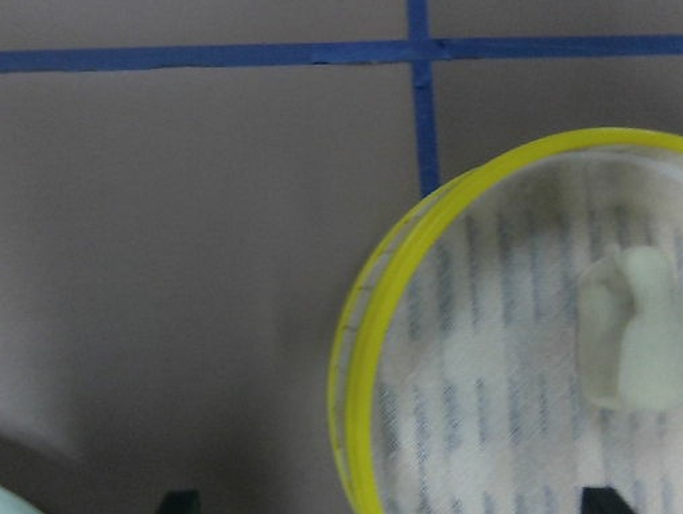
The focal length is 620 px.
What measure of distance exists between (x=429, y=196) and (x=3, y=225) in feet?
0.594

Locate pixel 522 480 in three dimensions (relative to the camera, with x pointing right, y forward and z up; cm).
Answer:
(7.7, 26.4, -9.6)

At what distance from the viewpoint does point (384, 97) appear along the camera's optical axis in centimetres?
28.6

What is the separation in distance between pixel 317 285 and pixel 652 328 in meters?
0.138

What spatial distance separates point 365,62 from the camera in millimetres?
285

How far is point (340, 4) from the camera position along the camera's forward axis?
284mm

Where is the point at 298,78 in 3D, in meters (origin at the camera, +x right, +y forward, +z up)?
(-0.019, 0.279, 0.079)

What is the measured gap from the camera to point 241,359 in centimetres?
27.0

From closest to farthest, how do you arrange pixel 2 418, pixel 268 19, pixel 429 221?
pixel 429 221 → pixel 2 418 → pixel 268 19

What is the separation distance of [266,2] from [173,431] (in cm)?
19.1

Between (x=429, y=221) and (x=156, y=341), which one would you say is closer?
(x=429, y=221)

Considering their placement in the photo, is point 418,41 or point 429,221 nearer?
point 429,221

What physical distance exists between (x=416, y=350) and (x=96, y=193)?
5.91 inches

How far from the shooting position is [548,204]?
0.273m

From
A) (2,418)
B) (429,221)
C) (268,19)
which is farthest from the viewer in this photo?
(268,19)

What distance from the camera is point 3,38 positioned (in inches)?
10.16

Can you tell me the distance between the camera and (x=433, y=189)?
0.287 metres

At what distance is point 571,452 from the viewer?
0.881 ft

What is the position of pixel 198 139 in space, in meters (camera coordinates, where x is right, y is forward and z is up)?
(-0.062, 0.270, 0.051)

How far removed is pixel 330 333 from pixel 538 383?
93 millimetres

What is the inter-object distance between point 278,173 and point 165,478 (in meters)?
0.140

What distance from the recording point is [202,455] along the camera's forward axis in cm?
26.6

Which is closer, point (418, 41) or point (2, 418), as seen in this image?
point (2, 418)
